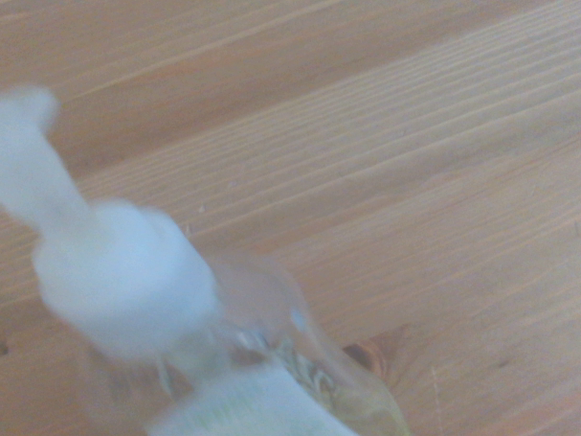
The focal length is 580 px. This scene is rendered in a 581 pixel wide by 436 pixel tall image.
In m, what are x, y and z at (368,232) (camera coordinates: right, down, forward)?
(0.033, 0.006, 0.240)

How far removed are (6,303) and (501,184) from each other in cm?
20.9

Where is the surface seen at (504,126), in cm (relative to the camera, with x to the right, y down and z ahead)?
(9.1, -3.9, 24.9)

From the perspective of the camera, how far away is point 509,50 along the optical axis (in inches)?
10.12

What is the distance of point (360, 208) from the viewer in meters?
0.242

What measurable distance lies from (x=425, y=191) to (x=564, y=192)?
0.057 m

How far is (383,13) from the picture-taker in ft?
0.859

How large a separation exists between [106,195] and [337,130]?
0.334ft

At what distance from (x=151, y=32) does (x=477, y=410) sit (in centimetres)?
21.0

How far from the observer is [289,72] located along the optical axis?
256mm

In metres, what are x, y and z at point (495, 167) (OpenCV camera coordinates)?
(0.086, -0.021, 0.245)

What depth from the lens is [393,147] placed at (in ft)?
0.814

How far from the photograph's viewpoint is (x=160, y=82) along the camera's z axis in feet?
0.840

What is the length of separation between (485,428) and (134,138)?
18.5 centimetres

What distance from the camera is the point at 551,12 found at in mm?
261

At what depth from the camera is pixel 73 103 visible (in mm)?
255

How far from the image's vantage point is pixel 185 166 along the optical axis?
248mm
